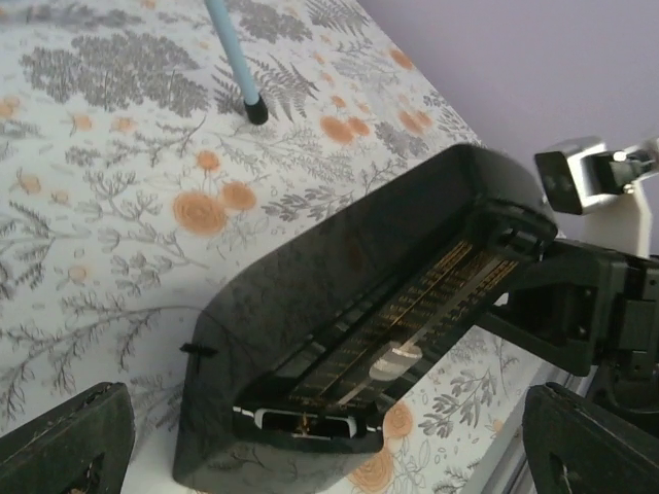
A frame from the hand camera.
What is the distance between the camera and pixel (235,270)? 31 centimeters
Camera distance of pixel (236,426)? 18 centimeters
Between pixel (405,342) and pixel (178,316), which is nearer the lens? pixel (405,342)
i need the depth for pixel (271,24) 54 centimeters
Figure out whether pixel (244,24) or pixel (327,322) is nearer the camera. pixel (327,322)
